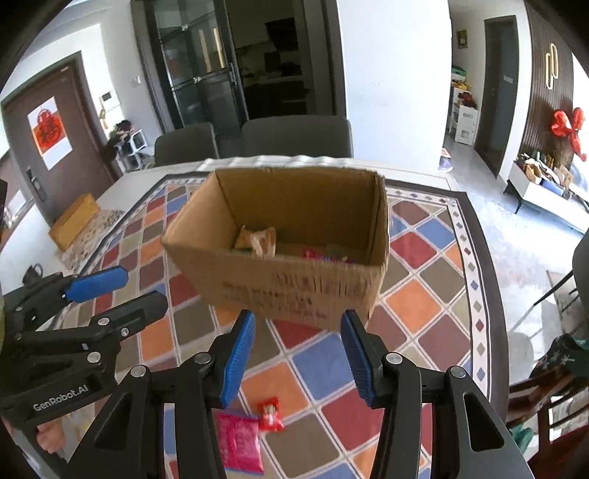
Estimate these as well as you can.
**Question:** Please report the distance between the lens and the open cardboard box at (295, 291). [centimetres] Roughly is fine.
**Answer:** Roughly 21 cm

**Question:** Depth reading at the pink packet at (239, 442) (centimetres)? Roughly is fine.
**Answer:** Roughly 18 cm

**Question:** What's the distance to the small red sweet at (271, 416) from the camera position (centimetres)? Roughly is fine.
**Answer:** Roughly 20 cm

